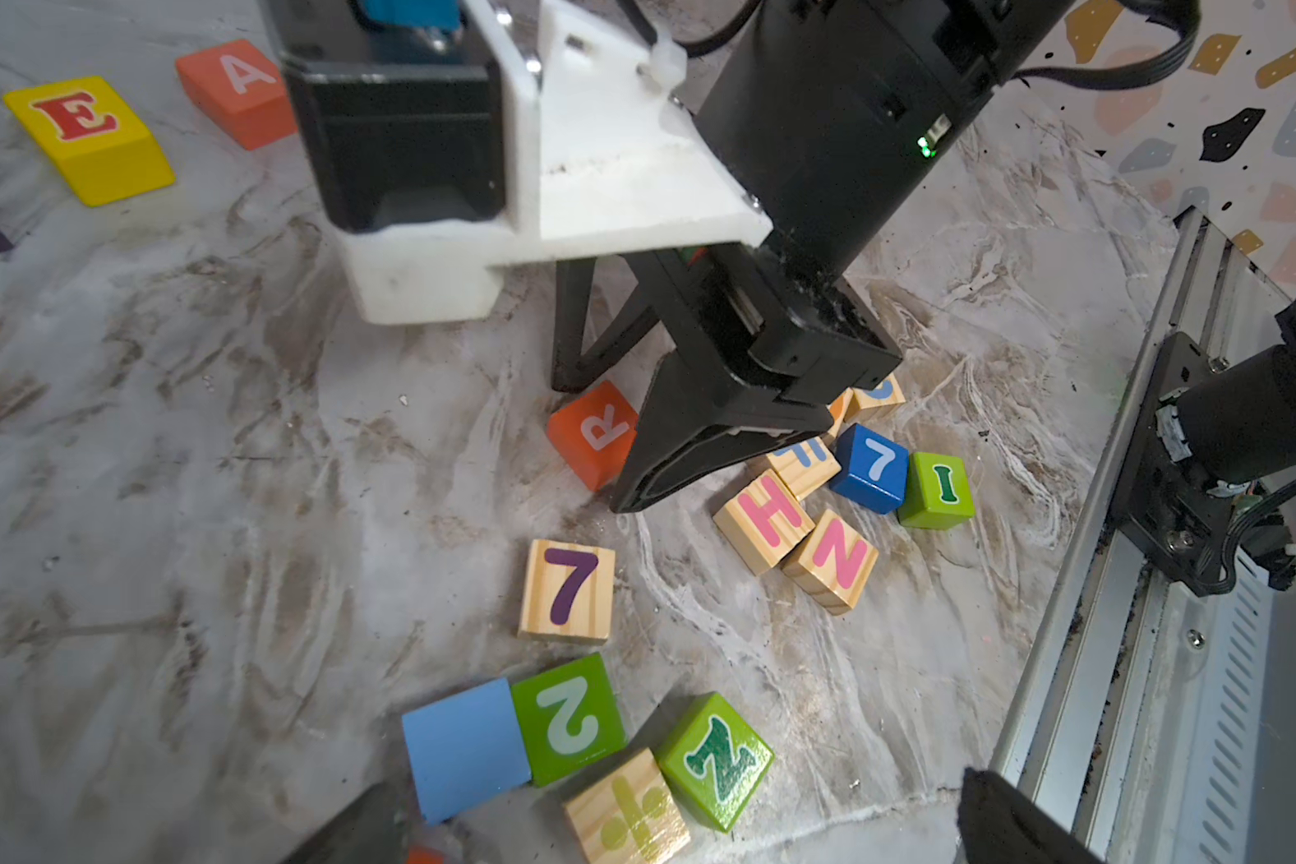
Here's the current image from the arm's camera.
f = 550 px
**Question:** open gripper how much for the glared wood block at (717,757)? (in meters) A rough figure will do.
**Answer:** Approximately 0.03 meters.

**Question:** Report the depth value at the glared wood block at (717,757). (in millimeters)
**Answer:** Approximately 179 millimeters.

